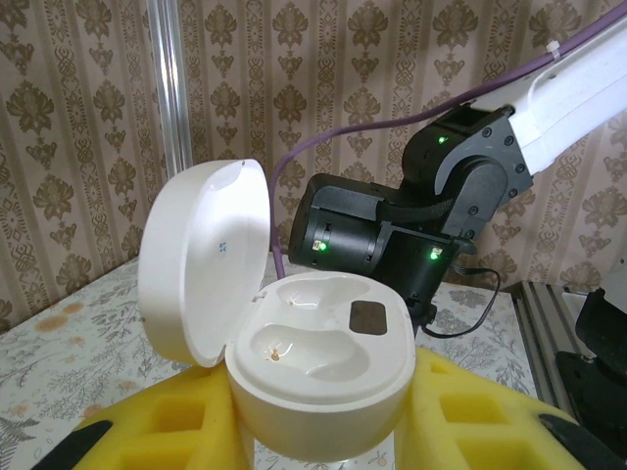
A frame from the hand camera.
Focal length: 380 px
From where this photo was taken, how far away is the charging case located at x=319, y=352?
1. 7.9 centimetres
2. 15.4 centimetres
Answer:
1.
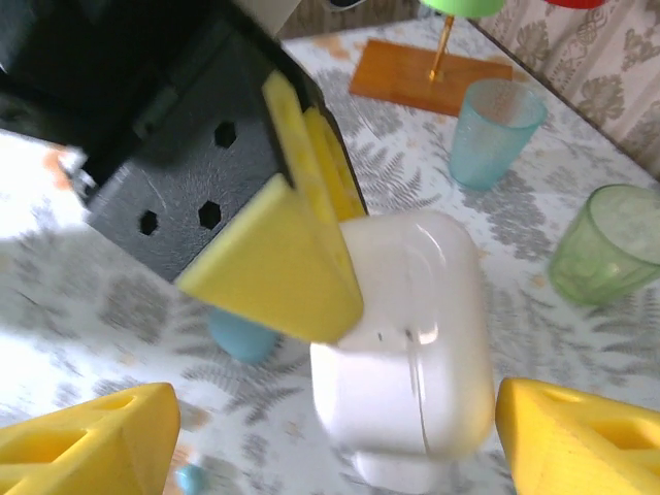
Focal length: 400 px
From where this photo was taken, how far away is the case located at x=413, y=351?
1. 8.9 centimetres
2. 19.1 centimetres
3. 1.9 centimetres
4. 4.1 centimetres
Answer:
1.
